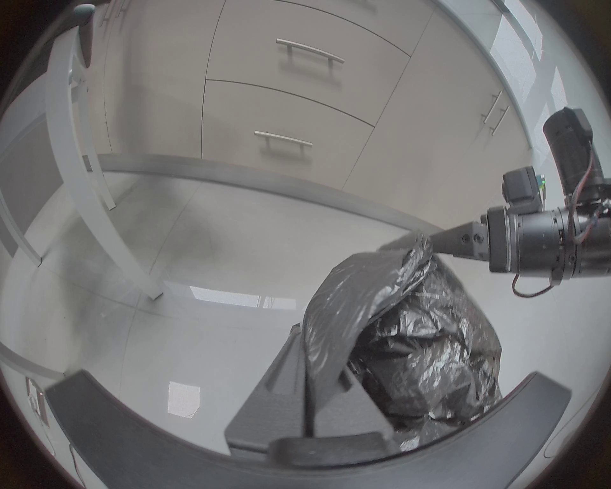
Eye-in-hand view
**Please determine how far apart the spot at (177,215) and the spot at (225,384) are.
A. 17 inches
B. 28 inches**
A.

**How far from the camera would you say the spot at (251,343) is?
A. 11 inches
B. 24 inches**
A.

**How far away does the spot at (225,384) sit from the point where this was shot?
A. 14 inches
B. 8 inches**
B.

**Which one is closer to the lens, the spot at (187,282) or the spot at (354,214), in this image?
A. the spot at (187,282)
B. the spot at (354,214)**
A.

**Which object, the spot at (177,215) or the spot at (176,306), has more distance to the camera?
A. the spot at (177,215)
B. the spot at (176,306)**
A.

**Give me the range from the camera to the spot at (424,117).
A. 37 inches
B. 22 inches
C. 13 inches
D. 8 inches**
C.

